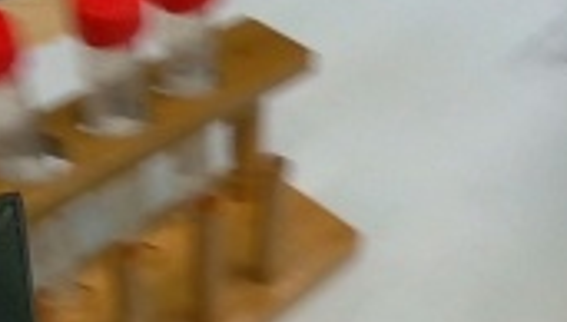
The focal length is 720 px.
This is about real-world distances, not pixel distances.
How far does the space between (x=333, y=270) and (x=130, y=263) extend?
4.27 inches

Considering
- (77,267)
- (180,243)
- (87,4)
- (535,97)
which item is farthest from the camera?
(535,97)

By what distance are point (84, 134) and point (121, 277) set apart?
4.6 centimetres

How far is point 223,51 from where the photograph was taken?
10.13 inches

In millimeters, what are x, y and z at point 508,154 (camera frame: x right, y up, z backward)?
(114, 3, -359)

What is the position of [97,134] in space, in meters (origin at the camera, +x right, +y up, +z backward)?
(-0.055, 0.008, -0.219)

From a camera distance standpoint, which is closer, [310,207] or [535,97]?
[310,207]

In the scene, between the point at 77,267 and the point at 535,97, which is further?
the point at 535,97

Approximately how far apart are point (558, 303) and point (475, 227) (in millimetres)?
50

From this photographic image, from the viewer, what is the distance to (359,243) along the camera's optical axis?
292 mm

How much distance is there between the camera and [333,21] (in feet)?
1.478

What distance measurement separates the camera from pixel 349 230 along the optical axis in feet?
0.958

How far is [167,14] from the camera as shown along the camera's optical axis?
0.689ft

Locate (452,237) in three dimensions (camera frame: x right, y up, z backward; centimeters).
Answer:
(7.5, -3.4, -31.4)

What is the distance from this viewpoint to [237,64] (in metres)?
0.252

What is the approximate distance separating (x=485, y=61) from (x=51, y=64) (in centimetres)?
24.6

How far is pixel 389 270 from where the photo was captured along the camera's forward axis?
29.7 centimetres

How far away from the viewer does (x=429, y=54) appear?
1.403 feet

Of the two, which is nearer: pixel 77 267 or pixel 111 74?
pixel 111 74

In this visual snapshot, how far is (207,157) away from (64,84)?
151 millimetres

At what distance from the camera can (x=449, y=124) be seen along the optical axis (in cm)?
37.6

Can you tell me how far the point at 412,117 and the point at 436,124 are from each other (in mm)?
13

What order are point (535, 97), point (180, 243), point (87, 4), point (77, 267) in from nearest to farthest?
1. point (87, 4)
2. point (77, 267)
3. point (180, 243)
4. point (535, 97)
